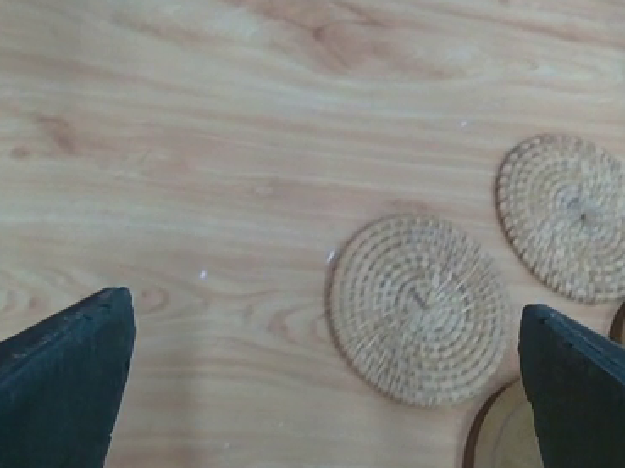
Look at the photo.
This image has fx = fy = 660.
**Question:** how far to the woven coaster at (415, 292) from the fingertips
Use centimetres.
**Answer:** 19.5

